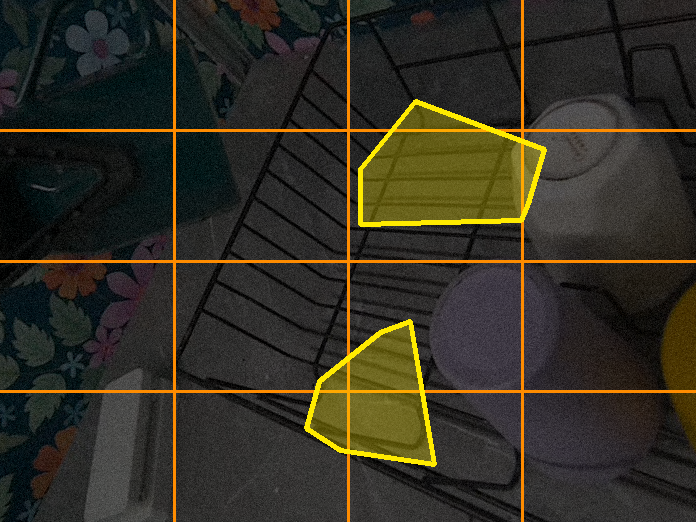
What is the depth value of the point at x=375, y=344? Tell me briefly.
I'd say 47.6 centimetres.
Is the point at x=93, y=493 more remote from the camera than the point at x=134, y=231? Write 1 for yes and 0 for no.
1
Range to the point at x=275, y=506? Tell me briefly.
The point at x=275, y=506 sits about 45.9 centimetres away.
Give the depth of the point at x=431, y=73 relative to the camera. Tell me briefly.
About 59.3 centimetres from the camera.
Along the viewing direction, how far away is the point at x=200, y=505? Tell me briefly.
Estimated at 50.7 centimetres.
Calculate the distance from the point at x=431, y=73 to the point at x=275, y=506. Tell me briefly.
Around 42.9 centimetres.
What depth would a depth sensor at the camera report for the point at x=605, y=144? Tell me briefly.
27.5 centimetres, roughly.
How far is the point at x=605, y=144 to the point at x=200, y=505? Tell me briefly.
About 44.3 centimetres.
